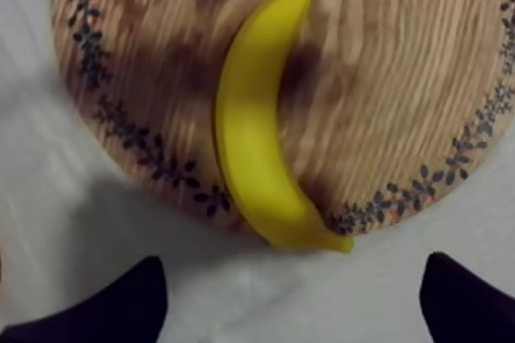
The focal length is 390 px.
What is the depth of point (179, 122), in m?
0.23
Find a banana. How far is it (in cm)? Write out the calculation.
Pixel: (254, 144)
Edge pixels: (253, 14), (294, 247)
Size in pixels = √((294 - 253)² + (247 - 14)²) = 237 px
Actual size ≈ 13.5 cm
Depth = focal length × actual size / size in pixels = 390 × 13.5 / 237 = 22.2 cm
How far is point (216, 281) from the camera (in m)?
0.26
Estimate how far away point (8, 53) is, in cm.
21.6
